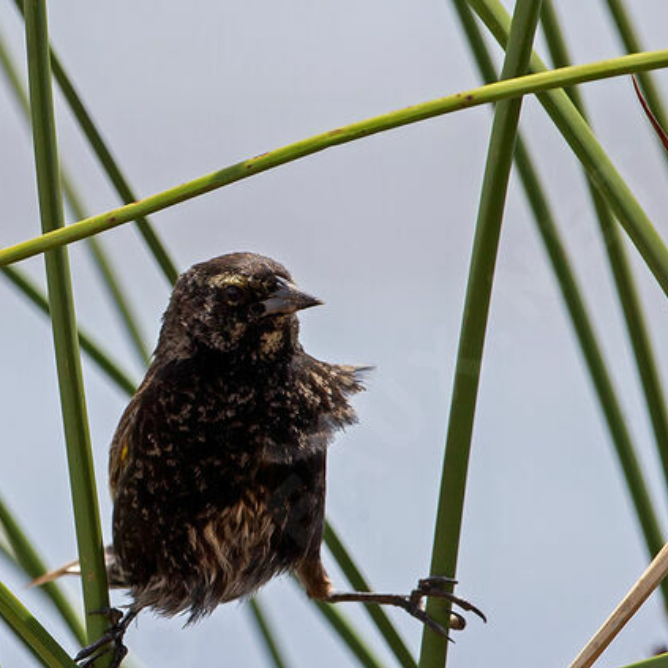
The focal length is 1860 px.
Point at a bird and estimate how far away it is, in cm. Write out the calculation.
Pixel: (228, 457)
Edge pixels: (206, 615), (256, 255)
Apparent size = √((256 − 206)² + (615 − 255)²) = 363 px
Real size ≈ 9.2 cm
Depth = focal length × real size / apparent size = 1860 × 9.2 / 363 = 47.1 cm
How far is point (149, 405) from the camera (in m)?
0.468
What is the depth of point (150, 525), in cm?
47.4
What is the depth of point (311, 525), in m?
0.483
